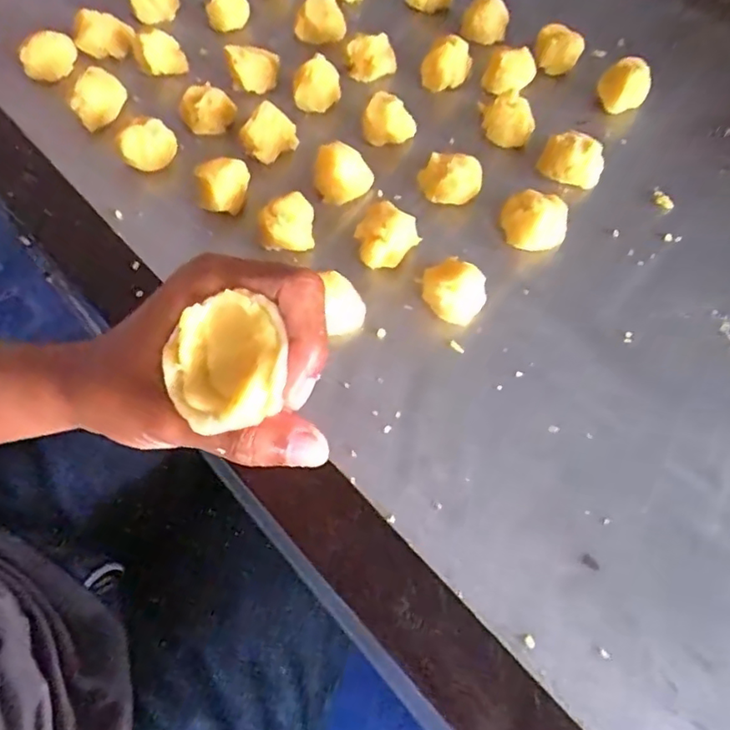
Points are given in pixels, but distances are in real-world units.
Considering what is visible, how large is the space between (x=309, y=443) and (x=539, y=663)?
133 millimetres

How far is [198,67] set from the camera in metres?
0.438

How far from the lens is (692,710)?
0.735 ft

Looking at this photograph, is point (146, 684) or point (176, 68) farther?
point (176, 68)

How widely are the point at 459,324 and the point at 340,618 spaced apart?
0.566 ft

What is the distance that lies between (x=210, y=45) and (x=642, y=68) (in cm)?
29.4

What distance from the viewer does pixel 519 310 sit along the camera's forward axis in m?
0.317

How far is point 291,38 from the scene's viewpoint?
1.446ft

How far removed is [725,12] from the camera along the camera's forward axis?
1.635 ft

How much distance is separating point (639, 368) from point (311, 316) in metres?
0.194

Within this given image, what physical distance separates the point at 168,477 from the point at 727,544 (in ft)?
0.986

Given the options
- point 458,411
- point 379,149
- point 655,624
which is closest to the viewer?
point 655,624

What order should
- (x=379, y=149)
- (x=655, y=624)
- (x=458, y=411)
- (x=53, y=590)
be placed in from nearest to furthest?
(x=655, y=624) < (x=458, y=411) < (x=53, y=590) < (x=379, y=149)

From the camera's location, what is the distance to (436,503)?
0.265 m

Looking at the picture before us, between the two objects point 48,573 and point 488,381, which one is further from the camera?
point 48,573

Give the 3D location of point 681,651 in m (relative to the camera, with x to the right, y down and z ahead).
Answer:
(0.125, 0.114, 0.234)

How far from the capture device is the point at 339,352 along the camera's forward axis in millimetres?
303

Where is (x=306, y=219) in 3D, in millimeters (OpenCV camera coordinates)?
(-32, -80, 325)

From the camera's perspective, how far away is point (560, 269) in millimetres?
331

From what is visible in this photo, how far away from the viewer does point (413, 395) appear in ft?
0.959

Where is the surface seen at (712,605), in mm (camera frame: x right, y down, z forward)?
(142, 98, 240)

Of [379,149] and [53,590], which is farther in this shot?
[379,149]
